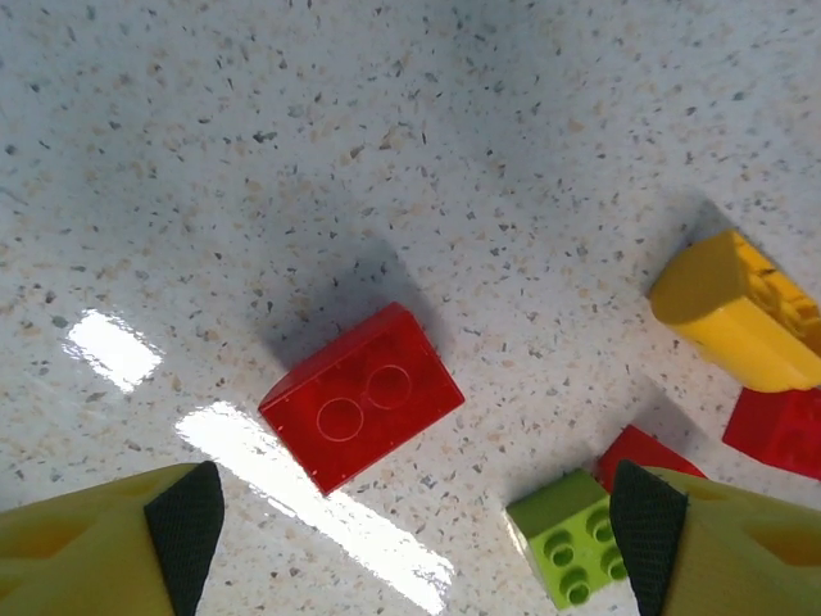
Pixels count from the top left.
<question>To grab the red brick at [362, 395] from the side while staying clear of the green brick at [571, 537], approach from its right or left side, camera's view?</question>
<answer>left</answer>
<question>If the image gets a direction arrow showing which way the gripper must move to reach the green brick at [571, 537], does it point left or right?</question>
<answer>right</answer>
